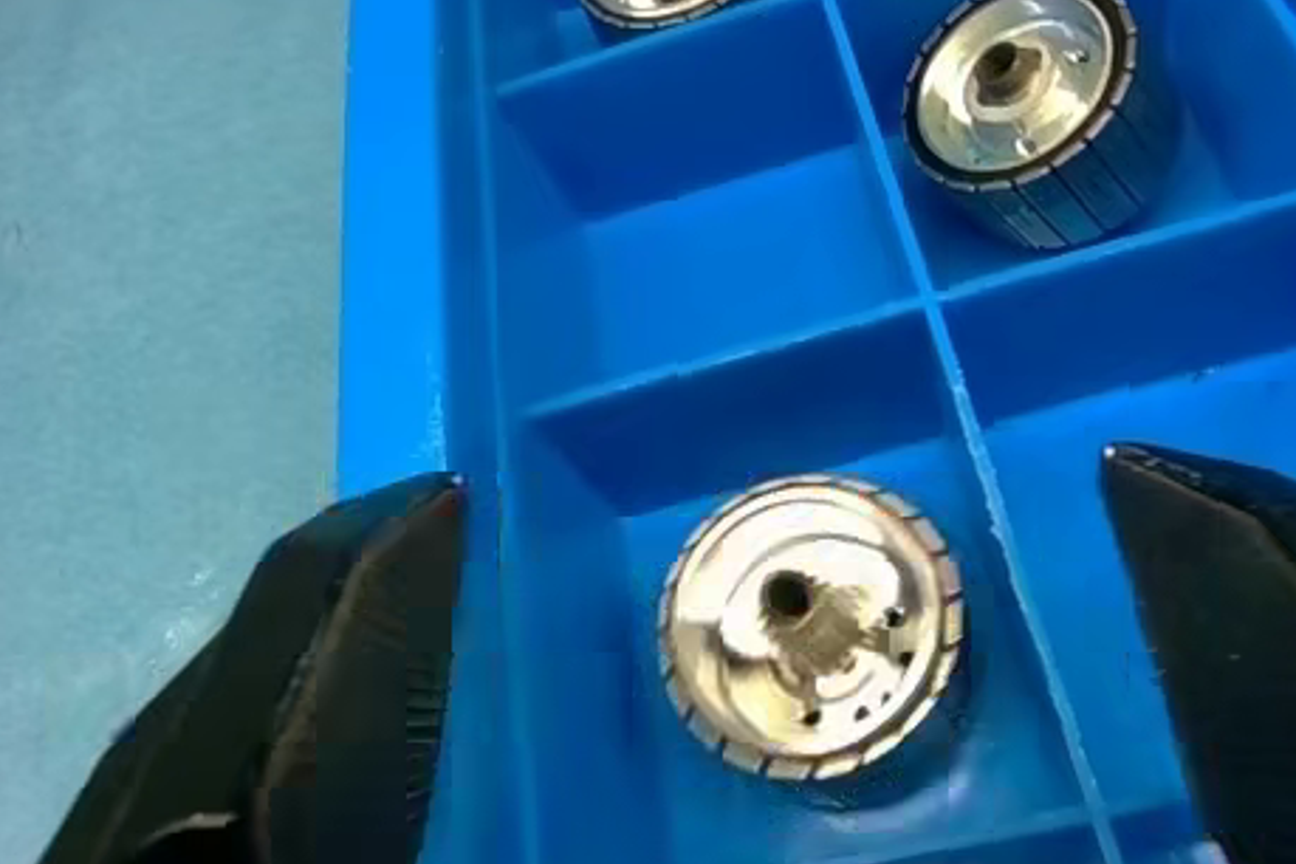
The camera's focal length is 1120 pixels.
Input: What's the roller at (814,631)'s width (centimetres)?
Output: around 3.5 cm
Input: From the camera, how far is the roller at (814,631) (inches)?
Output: around 5.0 in
